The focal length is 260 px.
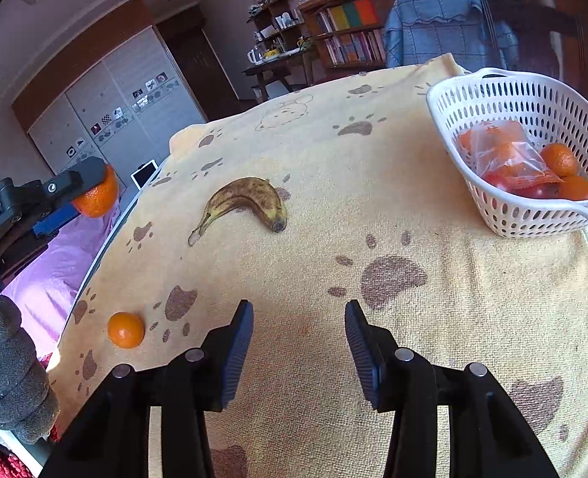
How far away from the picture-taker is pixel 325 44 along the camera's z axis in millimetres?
1507

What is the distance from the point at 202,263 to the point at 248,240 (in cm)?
5.6

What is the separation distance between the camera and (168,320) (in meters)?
0.213

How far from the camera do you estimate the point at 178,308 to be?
8.60 inches

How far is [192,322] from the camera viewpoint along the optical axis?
201mm

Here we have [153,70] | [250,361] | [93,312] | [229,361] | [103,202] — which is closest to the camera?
[229,361]

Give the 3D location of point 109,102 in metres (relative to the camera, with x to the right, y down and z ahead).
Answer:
(-2.528, -1.878, 2.435)

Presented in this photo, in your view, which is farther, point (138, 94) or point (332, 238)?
point (138, 94)

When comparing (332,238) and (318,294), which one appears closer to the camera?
(318,294)

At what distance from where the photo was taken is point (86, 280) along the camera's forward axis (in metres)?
0.375

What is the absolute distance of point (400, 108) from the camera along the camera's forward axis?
0.961ft

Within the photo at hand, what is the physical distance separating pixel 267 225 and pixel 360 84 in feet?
1.148

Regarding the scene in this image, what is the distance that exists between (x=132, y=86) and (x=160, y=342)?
3769 millimetres

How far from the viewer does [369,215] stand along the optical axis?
0.669 ft

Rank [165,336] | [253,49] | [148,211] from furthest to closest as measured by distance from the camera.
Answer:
[253,49] → [148,211] → [165,336]

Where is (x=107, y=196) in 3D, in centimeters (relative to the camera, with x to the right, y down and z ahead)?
(-11.6, -2.7, 12.6)

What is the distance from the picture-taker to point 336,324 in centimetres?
15.6

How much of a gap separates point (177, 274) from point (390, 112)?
1.079 feet

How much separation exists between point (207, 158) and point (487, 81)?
0.441 metres

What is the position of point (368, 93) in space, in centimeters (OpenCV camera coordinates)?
(12.3, -24.3, 36.5)

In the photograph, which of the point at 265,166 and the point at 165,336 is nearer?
the point at 165,336

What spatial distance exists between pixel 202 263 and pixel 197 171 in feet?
0.704

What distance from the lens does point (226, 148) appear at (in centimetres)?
42.3
